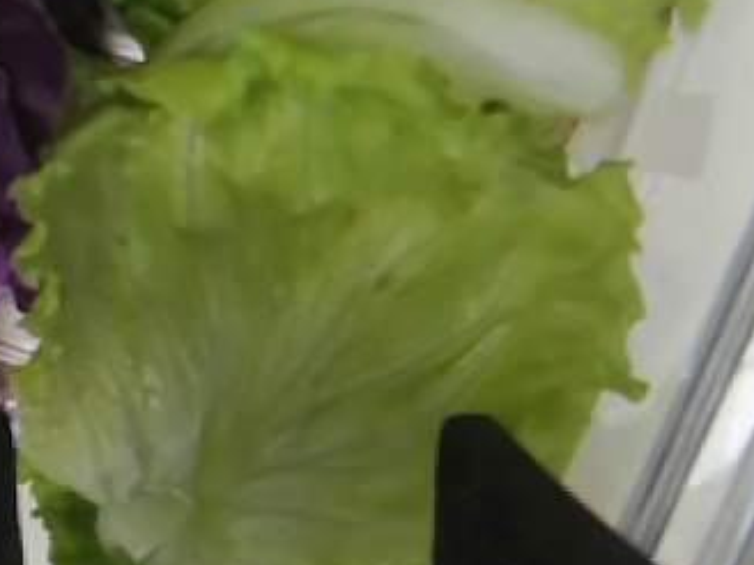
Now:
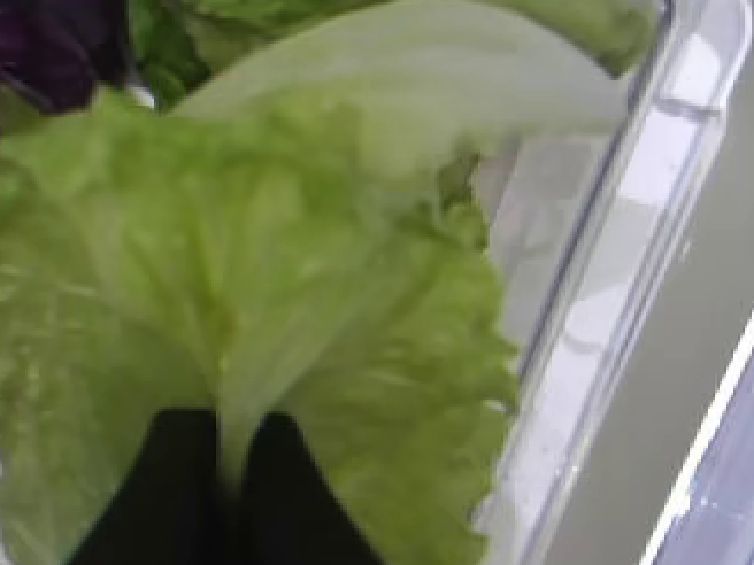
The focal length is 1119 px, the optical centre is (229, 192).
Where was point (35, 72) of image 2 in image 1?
out of view
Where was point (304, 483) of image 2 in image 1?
on the gripper
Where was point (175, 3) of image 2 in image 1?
out of view
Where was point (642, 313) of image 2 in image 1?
out of view
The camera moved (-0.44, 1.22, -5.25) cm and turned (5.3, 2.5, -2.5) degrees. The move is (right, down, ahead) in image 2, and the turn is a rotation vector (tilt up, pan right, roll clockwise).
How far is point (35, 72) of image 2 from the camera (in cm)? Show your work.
Match in image 1: out of view, so can't triangulate
Estimated depth ≈ 19.8 cm
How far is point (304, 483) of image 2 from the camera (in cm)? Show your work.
Match in image 1: it moves with the camera, so can't triangulate
Estimated depth ≈ 9.9 cm
